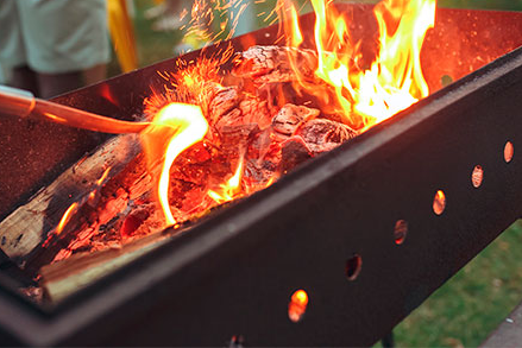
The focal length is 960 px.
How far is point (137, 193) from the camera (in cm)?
94.9
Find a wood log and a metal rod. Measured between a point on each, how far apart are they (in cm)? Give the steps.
Wood log: pixel (62, 196), depth ≈ 91.9 cm
Metal rod: pixel (2, 101), depth ≈ 76.2 cm
Offset in the image plane ≈ 9.4 cm
Depth offset = 91.9 - 76.2 = 15.7 cm
Straight-line distance = sqrt(offset in the image plane^2 + depth offset^2) = sqrt(9.4^2 + 15.7^2) = 18.3 cm
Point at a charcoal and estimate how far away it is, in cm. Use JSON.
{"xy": [275, 64], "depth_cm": 102.9}
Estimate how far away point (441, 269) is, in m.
0.87
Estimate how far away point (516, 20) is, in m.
1.11
